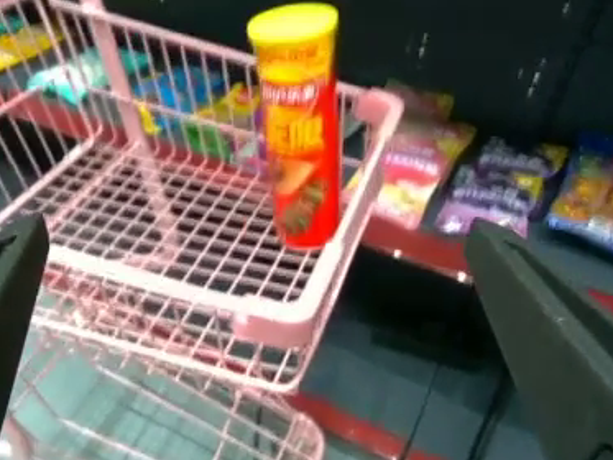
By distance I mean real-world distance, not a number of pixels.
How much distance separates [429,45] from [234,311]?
70.3cm

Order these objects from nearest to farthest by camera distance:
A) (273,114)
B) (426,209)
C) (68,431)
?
1. (273,114)
2. (426,209)
3. (68,431)

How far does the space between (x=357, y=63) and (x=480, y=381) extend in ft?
2.000

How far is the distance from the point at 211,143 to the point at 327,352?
0.463 m

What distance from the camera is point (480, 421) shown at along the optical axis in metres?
0.972

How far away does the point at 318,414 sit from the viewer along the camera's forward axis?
946mm

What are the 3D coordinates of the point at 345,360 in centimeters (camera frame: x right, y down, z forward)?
(7.2, 24.7, 102.2)

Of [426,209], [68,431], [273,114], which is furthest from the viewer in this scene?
[68,431]

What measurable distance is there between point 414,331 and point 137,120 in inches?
26.53

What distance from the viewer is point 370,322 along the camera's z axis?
108.3cm

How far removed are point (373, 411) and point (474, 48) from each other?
61.4cm

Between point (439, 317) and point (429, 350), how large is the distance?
8.1 cm

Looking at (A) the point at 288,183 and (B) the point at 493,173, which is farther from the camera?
(B) the point at 493,173

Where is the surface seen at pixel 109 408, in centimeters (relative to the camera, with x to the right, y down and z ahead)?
(-38.8, 35.3, 99.7)

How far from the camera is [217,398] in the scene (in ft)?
3.343

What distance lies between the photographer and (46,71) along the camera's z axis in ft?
2.942

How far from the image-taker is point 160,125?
2.777 feet

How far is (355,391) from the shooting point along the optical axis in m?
0.982

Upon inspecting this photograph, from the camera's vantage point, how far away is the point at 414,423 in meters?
0.957

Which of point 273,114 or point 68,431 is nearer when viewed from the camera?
point 273,114

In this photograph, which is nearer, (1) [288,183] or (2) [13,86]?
(1) [288,183]

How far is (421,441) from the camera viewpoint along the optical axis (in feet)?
3.068

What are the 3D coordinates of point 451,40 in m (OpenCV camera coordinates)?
(0.213, -0.286, 0.870)
